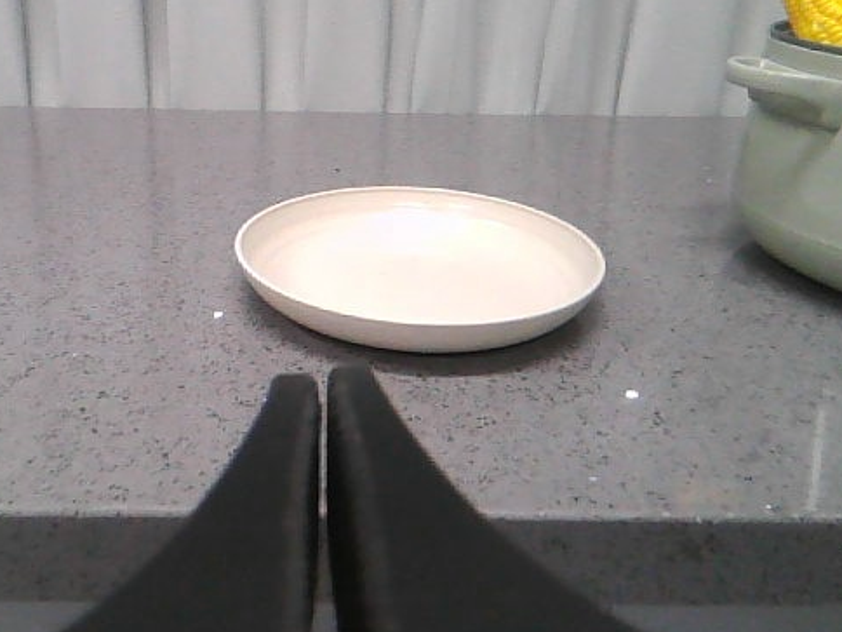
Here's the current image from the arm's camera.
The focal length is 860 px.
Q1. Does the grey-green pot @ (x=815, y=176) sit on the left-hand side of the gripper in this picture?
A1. no

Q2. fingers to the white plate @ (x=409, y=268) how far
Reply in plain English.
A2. Estimated at 378mm.

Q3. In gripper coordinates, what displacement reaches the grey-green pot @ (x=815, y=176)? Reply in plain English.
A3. Move 265mm to the right, 79mm down and 323mm forward.

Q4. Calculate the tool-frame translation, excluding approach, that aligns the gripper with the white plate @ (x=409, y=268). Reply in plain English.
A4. The in-plane displacement from the gripper axis to the white plate @ (x=409, y=268) amounts to 59mm to the right and 142mm down.

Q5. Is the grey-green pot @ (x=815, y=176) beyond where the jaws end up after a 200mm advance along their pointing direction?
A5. yes

